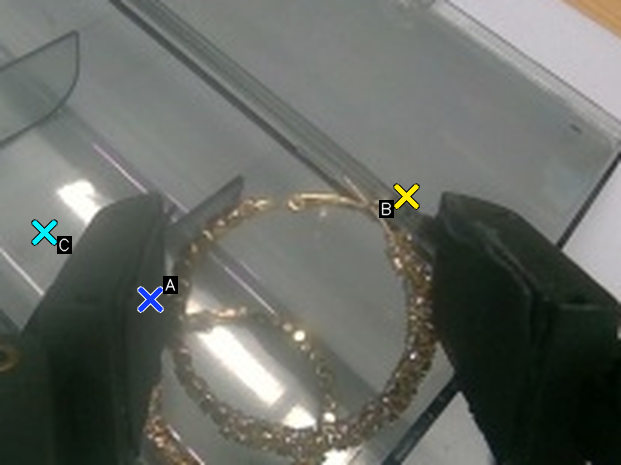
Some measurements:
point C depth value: 6.1 in.
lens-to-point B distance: 7.5 in.
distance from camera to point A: 3.4 in.
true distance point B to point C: 3.9 in.
